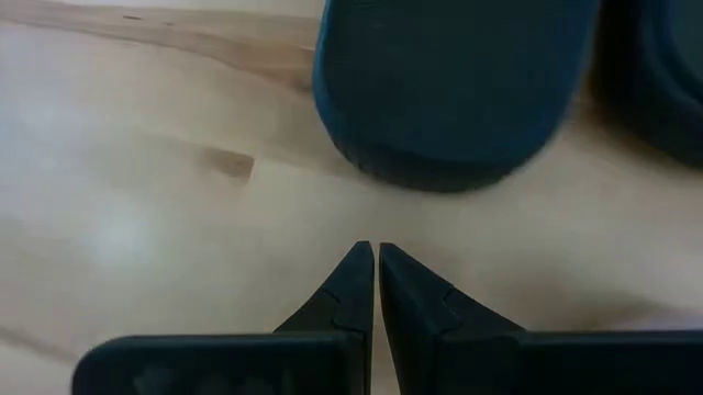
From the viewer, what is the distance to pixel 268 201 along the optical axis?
12.9 cm

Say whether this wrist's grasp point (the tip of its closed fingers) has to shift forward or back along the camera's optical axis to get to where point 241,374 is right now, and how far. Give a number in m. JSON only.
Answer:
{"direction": "back", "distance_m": 0.074}

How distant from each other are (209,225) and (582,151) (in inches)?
5.22

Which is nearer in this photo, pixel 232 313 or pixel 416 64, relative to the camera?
pixel 416 64

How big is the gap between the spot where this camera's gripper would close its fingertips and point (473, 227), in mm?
34

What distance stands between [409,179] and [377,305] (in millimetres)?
43

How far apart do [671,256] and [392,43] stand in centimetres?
11.1

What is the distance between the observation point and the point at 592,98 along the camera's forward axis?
0.397ft

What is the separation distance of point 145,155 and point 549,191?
0.482ft

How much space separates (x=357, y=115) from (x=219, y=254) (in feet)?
0.234

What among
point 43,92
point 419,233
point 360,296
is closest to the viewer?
point 360,296

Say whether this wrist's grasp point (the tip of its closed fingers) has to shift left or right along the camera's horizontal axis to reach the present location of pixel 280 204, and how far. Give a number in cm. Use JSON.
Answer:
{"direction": "left", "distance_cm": 3.6}

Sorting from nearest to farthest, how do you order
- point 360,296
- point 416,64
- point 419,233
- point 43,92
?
point 360,296, point 416,64, point 419,233, point 43,92

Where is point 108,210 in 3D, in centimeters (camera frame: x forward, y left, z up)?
(13.4, 9.2, -0.5)

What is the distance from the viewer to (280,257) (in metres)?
0.126

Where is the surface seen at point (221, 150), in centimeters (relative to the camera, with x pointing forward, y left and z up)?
(13.3, 4.8, 1.7)

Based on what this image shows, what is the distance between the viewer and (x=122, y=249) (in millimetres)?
132

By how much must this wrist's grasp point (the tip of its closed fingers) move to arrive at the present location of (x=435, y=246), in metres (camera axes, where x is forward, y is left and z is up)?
(0.012, -0.018, 0.002)

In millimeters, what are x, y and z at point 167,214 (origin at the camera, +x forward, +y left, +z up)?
(132, 68, -6)

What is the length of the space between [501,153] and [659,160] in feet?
0.213

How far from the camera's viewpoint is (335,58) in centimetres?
10.2

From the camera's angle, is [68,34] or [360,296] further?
[68,34]

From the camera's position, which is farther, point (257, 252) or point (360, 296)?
point (257, 252)

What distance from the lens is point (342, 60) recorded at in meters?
0.102

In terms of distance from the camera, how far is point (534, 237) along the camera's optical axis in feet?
0.387

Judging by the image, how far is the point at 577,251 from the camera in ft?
0.381

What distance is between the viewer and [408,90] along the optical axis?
100 millimetres
